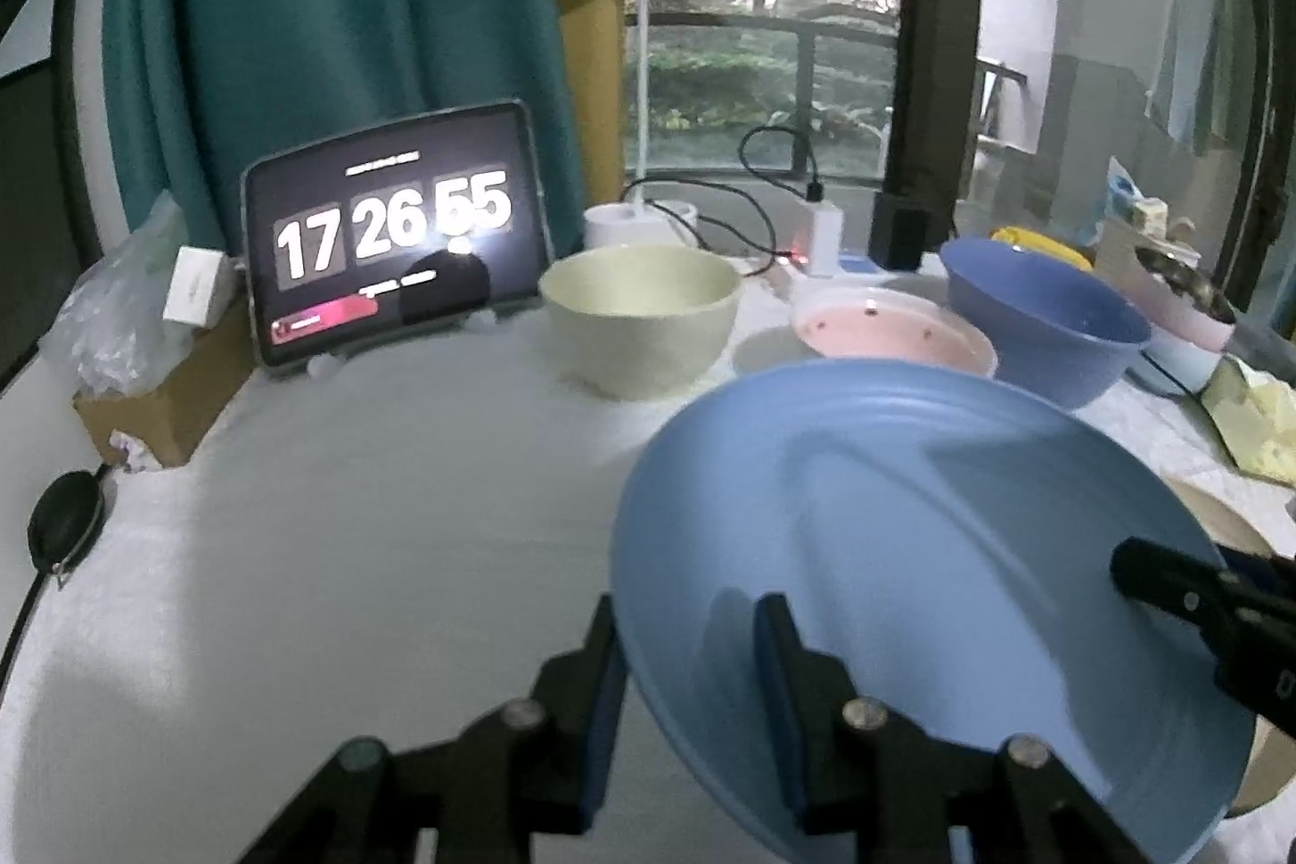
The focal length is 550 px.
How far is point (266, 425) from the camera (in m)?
0.294
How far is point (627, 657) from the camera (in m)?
0.100
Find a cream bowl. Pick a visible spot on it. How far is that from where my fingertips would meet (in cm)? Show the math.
Where the fingertips would meet: pixel (687, 618), depth ~ 13.1 cm
Cream bowl: pixel (640, 320), depth ~ 26.3 cm
Forward = object depth - fingertip depth = 26.3 - 13.1 = 13.2 cm
Right of the fingertips ~ -2.4 cm
Down from the fingertips ~ -11.2 cm
Distance = sqrt(forward**2 + right**2 + down**2) = sqrt(13.2**2 + (-2.4)**2 + (-11.2)**2) = 17.5 cm
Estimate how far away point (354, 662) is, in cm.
18.3
